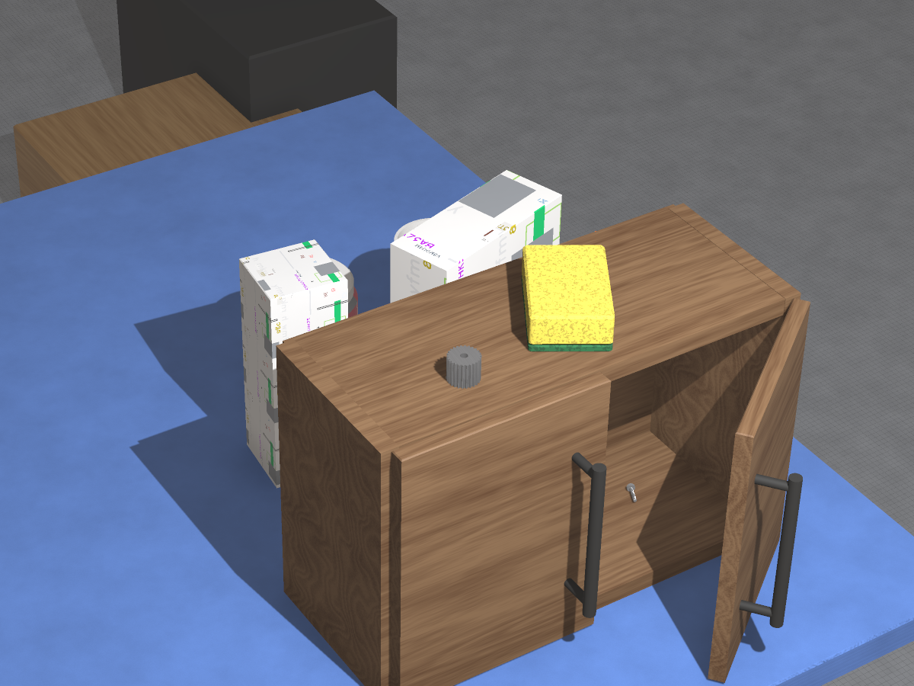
> Which one is closer to the lens, the gear at [463, 367] or point [862, 522], in this image?
The gear at [463, 367]
> Which one is closer to the lens, the sponge at [567, 298] or point [132, 50], in this image?
The sponge at [567, 298]
> How far does point [717, 508] lie from the point of view of this shot? No need to be exact.
2.0 meters
> Estimate how far from the lens point [677, 416] is. No need to be exact.
2.1 meters
